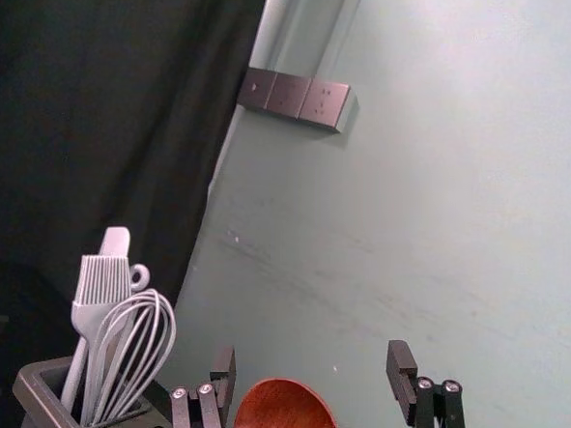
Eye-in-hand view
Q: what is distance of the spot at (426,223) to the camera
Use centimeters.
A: 67.5 cm
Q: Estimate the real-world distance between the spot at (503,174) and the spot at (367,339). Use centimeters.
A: 37.2 cm
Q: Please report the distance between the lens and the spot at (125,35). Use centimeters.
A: 72.5 cm
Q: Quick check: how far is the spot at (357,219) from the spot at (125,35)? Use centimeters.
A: 57.2 cm
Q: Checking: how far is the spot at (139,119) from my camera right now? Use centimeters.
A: 79.9 cm
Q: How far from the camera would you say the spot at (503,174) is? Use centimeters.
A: 62.3 cm
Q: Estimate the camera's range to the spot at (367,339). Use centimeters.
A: 70.3 cm
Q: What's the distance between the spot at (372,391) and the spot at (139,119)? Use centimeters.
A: 70.9 cm
